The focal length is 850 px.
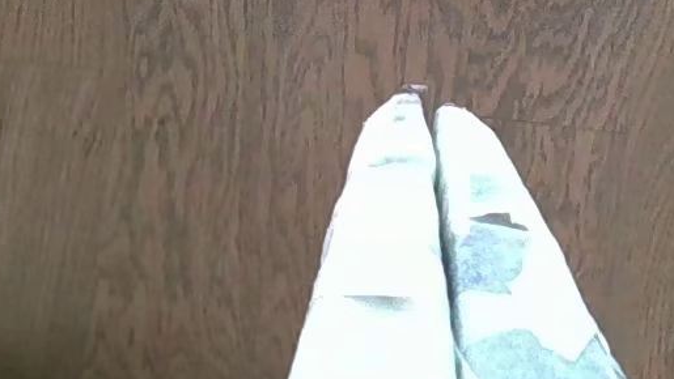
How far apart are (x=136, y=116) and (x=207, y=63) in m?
0.071

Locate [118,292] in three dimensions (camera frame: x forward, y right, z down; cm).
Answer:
(66.8, -17.2, 8.0)

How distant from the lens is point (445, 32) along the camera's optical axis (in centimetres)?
67.5

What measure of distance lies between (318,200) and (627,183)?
245 millimetres

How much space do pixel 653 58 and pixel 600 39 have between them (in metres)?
0.045

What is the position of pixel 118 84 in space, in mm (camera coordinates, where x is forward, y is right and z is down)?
(680, -176, -85)

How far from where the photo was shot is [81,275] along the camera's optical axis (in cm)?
67.0

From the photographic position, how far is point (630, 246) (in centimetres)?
66.0

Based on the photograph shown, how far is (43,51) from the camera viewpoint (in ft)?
2.245

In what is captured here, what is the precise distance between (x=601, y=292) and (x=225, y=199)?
11.94 inches

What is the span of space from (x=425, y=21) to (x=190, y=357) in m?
0.325

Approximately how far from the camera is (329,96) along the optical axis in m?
0.674

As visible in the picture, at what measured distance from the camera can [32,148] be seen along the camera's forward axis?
0.678m

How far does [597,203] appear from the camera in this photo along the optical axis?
663 millimetres

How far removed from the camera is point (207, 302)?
665 mm

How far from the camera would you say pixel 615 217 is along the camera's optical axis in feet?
2.172

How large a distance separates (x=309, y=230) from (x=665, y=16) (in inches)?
13.15

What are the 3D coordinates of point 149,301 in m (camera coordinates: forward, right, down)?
(0.667, -0.147, 0.088)
